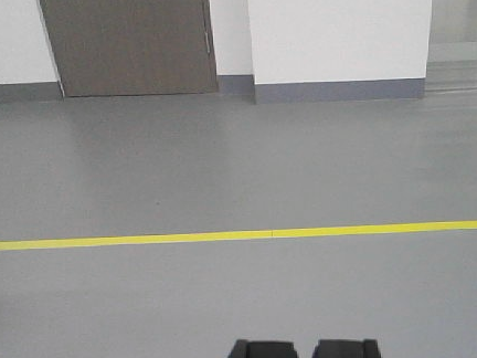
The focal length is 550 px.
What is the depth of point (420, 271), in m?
1.659
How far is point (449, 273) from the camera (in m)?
1.642
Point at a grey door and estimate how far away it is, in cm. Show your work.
Location: (128, 42)
Opposite edges: (51, 47), (212, 47)
Apparent size = 212 - 51 = 161 px
Physical size ≈ 91.3 cm
Distance = focal length · physical size / apparent size = 550 · 91.3 / 161 = 311.9 cm
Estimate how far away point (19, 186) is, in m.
2.283
